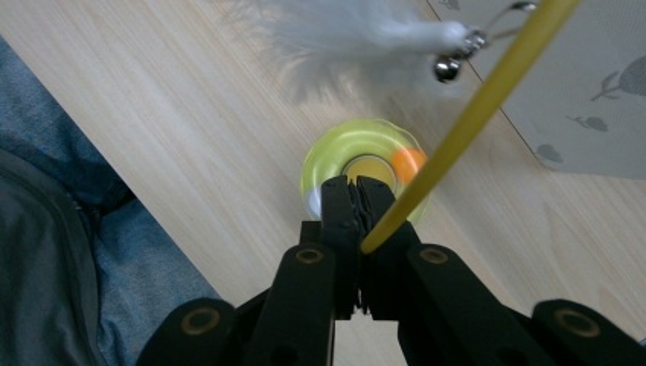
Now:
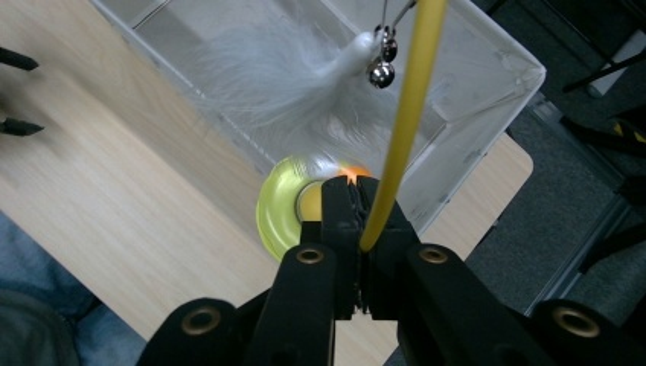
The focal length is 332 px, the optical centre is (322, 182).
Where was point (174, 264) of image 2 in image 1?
[253, 150]
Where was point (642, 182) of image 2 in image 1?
out of view
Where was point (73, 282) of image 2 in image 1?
[98, 159]
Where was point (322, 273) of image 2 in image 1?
on the gripper
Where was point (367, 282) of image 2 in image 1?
on the gripper
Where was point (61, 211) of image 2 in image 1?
[73, 24]
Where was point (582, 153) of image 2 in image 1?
out of view
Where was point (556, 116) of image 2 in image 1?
out of view
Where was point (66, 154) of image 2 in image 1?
out of view
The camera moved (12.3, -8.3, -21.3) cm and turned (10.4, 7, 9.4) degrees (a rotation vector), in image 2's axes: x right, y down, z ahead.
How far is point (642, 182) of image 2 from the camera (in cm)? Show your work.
Same point in image 1: out of view, so can't triangulate
Estimated depth ≈ 120.5 cm
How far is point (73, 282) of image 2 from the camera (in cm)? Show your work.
Same point in image 1: (98, 159)
Lens distortion: small
With the camera's turn undone = (98, 159) rotated by (-10.4, -7, -9.4) degrees = (34, 265)
Parallax in x = 34 - 73 = -39 px
Pixels from centre = 34 - 322 = -288 px
Depth = (focal length × move right - pixels from centre × move ahead) / parallax = (332 × 12.3 - (-288) × (-21.3)) / (-39) = (4083.6 - 6134.4) / (-39) = -2050.8 / (-39) = 52.6 cm
